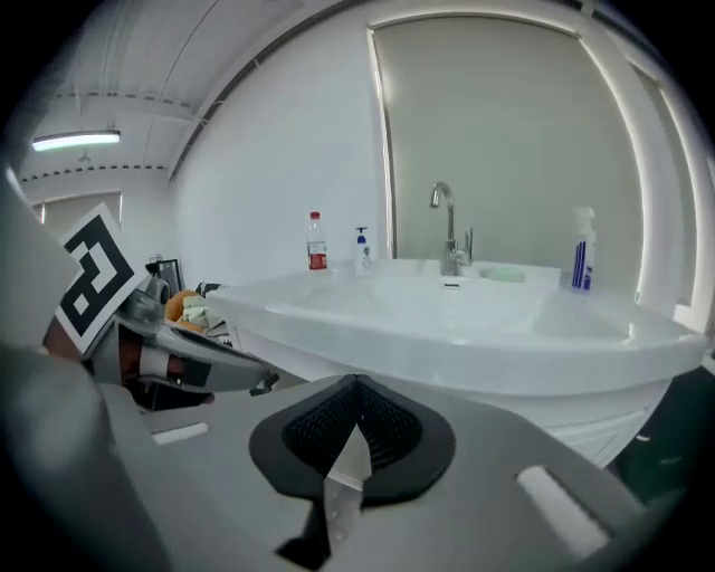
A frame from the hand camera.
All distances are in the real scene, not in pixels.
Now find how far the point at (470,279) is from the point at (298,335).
approx 46.4 cm

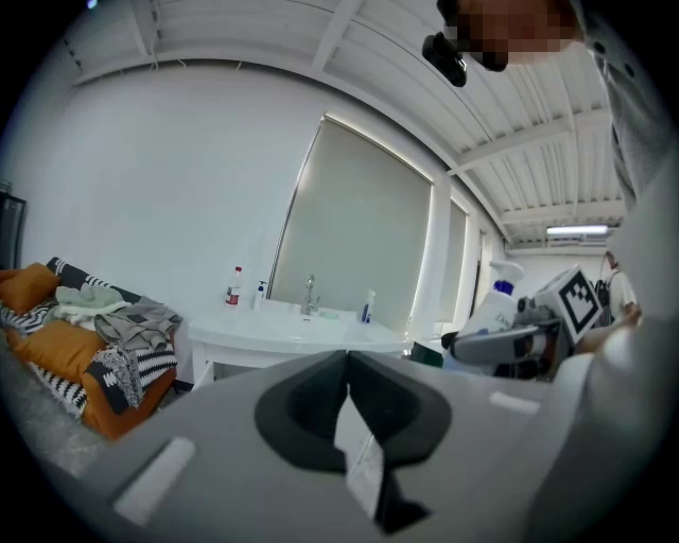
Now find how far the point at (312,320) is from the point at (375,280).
approx 80.7 cm

